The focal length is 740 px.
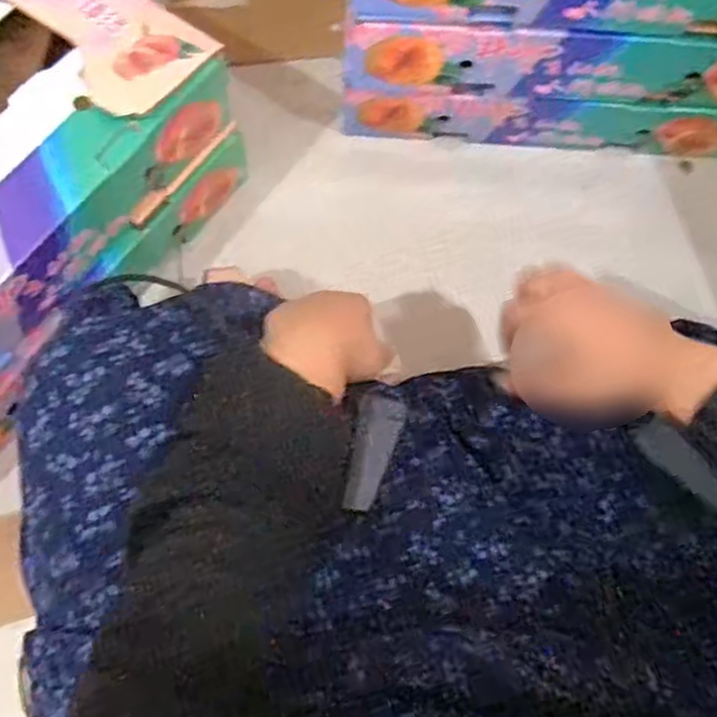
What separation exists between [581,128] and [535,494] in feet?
1.243

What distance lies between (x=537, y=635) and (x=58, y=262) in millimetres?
411

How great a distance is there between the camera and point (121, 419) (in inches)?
16.98

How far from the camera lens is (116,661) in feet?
1.152

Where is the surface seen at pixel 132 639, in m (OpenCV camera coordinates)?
(-0.106, 0.130, 0.365)

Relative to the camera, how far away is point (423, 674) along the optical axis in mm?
425

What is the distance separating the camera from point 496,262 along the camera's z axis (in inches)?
27.81

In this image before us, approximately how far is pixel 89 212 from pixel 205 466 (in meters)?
0.226

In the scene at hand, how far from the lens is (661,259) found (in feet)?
2.346

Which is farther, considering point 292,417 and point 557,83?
point 557,83

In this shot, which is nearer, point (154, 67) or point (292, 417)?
point (292, 417)

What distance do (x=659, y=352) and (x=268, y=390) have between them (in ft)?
0.811

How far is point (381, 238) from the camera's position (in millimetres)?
708

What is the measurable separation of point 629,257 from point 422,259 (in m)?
0.200

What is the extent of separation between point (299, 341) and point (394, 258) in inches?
11.33

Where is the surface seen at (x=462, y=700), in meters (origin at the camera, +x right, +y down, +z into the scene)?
(0.056, 0.181, 0.421)

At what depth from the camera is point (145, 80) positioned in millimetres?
528

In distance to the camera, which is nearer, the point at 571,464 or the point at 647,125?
the point at 571,464

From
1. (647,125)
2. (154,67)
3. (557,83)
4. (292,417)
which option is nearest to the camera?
(292,417)

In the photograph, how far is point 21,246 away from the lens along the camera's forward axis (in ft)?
1.644

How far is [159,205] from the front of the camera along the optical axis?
61.8 centimetres

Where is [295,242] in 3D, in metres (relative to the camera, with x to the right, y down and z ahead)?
(-0.062, -0.115, 0.714)

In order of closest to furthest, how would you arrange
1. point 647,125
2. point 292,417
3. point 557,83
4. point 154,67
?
point 292,417, point 154,67, point 557,83, point 647,125
